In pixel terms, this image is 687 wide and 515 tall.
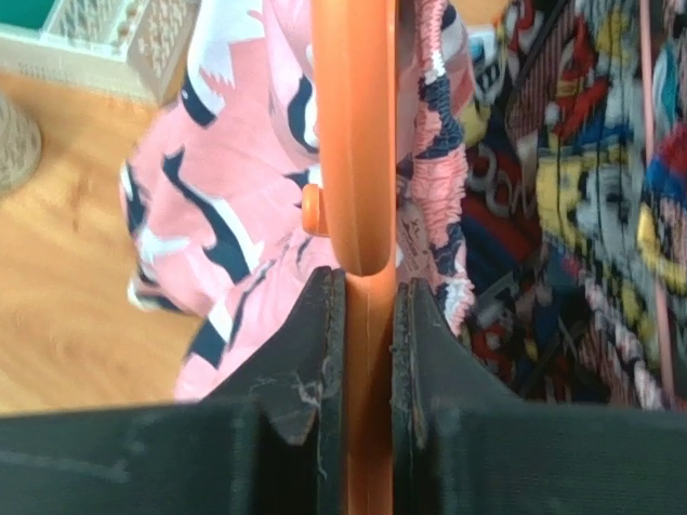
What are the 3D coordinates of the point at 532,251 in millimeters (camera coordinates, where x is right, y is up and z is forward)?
(151, 5, 547)

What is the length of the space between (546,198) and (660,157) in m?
0.056

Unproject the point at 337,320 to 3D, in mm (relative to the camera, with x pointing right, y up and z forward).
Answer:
(-1, -10, 110)

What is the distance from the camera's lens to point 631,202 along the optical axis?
307 mm

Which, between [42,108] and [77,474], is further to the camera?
[42,108]

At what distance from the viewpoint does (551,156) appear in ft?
1.022

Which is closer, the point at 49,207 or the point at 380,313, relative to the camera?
the point at 380,313

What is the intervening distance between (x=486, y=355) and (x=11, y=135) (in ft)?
1.515

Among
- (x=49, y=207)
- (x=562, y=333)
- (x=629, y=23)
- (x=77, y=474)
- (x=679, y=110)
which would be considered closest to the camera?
(x=77, y=474)

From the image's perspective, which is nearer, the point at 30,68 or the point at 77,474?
the point at 77,474

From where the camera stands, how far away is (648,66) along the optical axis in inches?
11.51

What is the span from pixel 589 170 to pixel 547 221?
38mm

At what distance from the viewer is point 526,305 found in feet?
1.773

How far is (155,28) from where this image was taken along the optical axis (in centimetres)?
64.9

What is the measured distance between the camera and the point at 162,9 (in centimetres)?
65.4

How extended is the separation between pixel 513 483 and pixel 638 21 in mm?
313

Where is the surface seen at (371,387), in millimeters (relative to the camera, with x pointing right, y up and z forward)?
(5, -21, 114)

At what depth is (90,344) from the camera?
2.086 ft

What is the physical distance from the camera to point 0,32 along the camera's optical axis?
24.97 inches

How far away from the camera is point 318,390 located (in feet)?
0.279

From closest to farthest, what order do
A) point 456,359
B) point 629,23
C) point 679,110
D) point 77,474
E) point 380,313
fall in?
point 77,474 → point 456,359 → point 380,313 → point 679,110 → point 629,23

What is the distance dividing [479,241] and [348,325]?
474 millimetres

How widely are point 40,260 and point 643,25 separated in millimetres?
565
